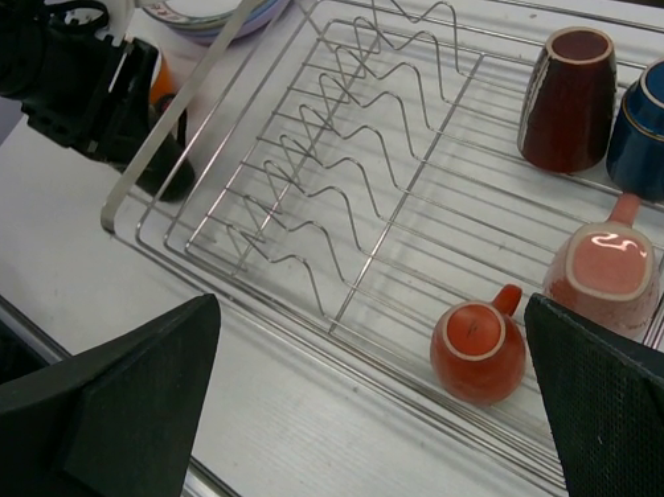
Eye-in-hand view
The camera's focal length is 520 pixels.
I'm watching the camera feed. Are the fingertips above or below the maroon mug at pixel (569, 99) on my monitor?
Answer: below
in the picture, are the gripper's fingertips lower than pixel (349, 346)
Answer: no
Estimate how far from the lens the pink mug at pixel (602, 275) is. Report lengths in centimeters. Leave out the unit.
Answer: 27.3
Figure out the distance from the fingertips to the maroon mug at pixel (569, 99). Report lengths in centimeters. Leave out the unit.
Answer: 25.2
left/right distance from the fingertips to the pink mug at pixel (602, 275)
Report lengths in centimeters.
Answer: right 12.2
